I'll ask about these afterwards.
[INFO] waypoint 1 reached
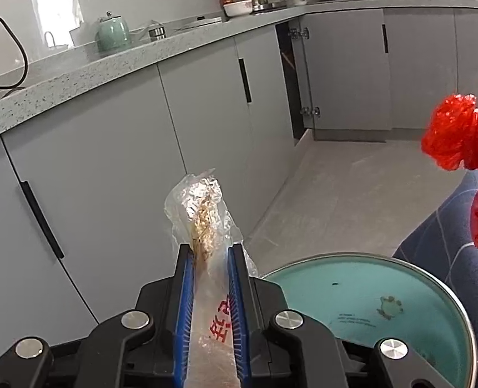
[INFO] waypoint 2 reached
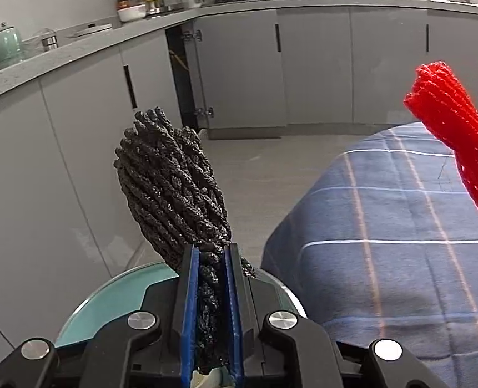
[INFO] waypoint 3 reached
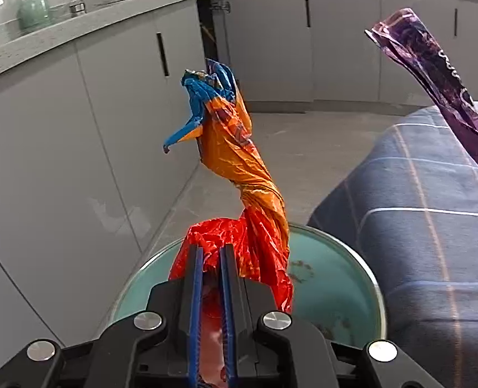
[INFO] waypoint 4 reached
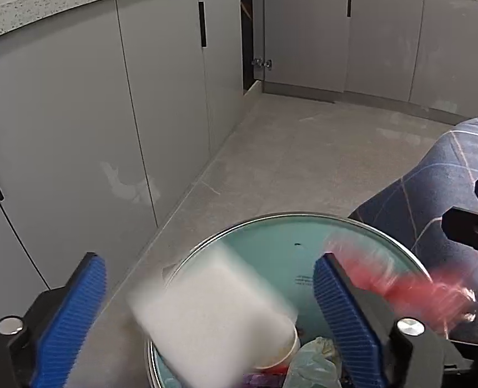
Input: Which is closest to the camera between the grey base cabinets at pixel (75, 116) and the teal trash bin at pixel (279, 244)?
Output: It's the teal trash bin.
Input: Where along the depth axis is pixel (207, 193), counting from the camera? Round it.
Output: Somewhere near 126 centimeters.
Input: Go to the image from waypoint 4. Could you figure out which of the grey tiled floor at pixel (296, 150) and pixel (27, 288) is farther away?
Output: the grey tiled floor at pixel (296, 150)
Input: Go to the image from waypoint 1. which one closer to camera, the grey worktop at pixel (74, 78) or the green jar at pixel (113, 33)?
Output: That would be the grey worktop.
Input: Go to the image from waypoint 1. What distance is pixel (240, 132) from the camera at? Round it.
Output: 108 centimeters, roughly.
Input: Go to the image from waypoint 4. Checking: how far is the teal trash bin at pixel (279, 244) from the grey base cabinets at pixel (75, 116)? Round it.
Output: About 46 centimeters apart.
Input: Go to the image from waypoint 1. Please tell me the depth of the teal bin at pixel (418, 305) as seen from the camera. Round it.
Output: About 27 centimeters from the camera.
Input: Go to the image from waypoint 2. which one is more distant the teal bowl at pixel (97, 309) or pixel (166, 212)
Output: My answer is the teal bowl at pixel (97, 309).
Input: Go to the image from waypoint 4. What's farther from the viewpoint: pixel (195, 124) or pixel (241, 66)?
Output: pixel (241, 66)
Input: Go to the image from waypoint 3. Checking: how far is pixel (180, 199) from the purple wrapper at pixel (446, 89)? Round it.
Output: I get 121 centimeters.
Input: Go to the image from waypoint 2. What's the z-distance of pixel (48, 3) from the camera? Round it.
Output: About 125 centimeters from the camera.
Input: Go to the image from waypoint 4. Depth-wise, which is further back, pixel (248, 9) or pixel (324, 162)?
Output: Probably pixel (248, 9).
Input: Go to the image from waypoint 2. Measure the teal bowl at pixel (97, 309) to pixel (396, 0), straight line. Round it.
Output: Somewhere around 183 centimeters.
